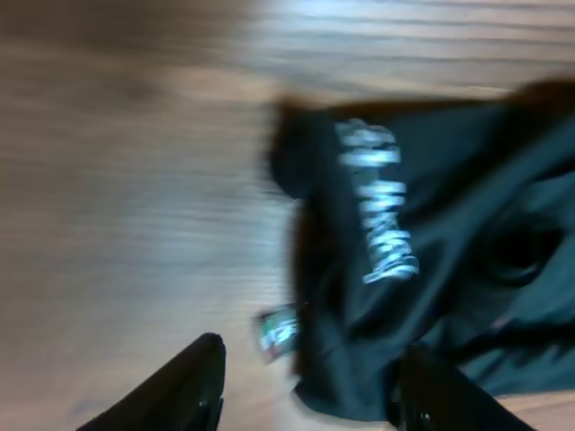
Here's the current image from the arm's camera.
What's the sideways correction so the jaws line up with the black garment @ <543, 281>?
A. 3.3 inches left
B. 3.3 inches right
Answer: B
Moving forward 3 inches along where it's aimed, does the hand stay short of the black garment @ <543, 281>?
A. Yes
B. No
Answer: B
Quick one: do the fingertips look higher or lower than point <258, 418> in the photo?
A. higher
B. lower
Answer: A
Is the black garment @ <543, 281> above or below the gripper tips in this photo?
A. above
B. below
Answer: A
